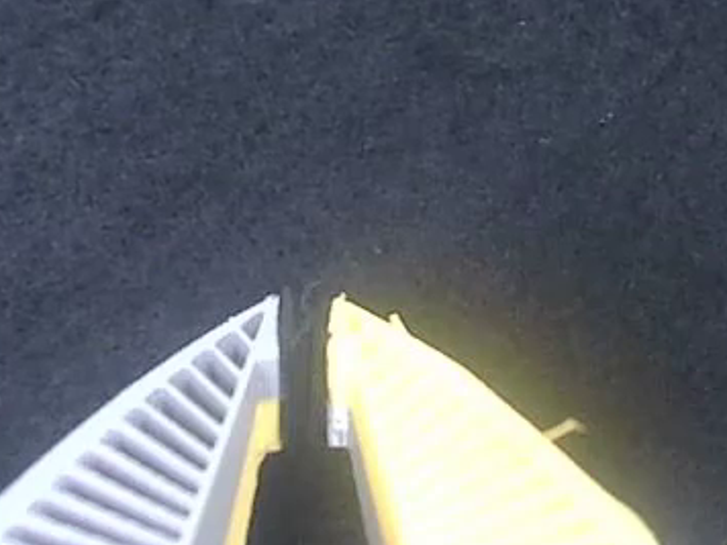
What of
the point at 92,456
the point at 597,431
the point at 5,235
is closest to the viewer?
the point at 92,456

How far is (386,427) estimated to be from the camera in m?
0.11

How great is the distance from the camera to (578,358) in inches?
6.55

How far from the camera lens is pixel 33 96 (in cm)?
14.1

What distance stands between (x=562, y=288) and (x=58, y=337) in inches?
3.33

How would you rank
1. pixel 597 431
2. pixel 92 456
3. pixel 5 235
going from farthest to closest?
pixel 597 431
pixel 5 235
pixel 92 456

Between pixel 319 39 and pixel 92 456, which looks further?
pixel 319 39

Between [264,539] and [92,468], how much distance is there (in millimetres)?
57

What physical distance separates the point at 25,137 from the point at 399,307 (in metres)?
0.07

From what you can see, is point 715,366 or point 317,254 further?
point 715,366

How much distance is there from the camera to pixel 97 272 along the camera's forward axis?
0.14 metres

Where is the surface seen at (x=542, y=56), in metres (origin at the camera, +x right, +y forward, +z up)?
(0.032, 0.162, 0.039)

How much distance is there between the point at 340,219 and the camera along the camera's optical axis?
0.15 meters

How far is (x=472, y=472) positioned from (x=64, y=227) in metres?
0.08

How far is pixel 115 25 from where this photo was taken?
14.3 centimetres

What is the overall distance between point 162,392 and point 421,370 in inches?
1.27

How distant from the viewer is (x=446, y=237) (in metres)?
0.16

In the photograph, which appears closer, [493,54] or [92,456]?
[92,456]

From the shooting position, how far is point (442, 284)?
6.26 inches

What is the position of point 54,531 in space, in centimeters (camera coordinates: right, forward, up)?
(-2.9, 9.2, -2.4)

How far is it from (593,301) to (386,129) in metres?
0.05

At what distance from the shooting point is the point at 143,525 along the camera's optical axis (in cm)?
9.4

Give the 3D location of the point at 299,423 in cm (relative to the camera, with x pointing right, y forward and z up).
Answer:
(-1.0, 14.8, -2.4)
